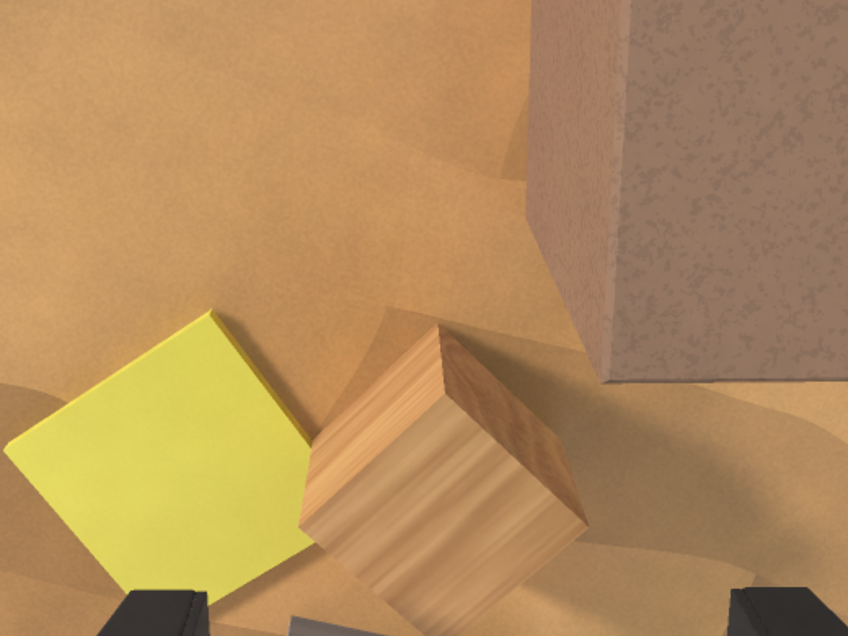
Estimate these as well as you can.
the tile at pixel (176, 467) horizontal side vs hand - left
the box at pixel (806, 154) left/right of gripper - right
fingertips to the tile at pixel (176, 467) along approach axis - 4.7 cm
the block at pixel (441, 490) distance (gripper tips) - 2.2 cm
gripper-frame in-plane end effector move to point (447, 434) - left: 0.2 cm, up: 2.3 cm
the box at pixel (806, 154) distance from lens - 11.1 cm
